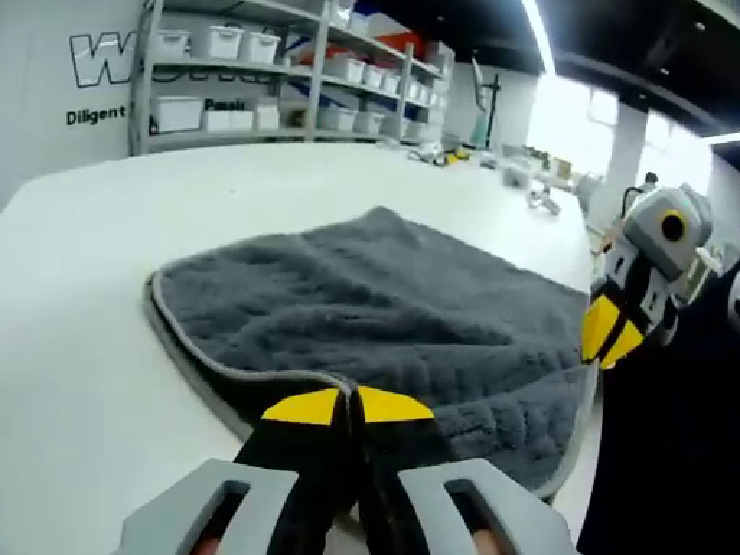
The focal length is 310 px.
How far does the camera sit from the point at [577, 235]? Somewhere near 669 mm.
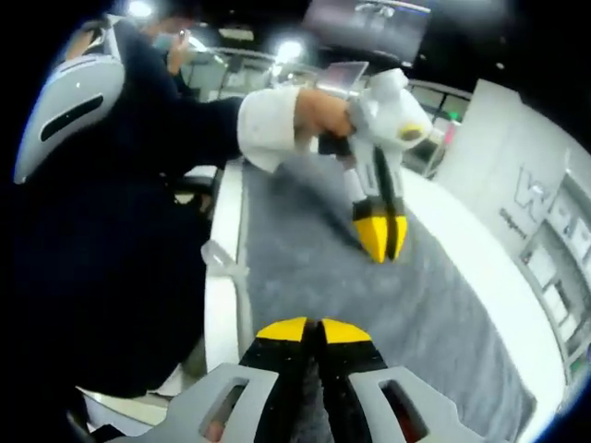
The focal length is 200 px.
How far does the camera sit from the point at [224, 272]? Somewhere near 134 mm.
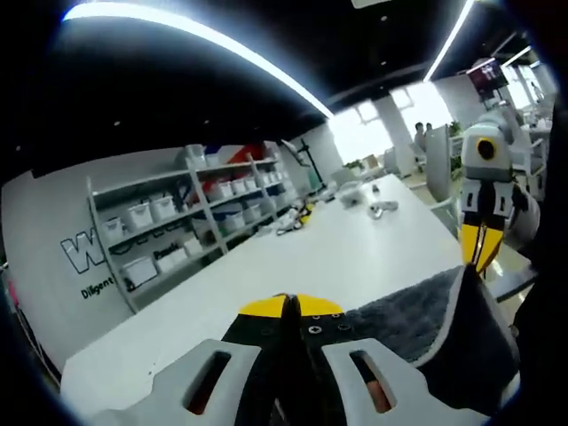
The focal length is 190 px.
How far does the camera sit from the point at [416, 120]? Somewhere near 4167 mm.
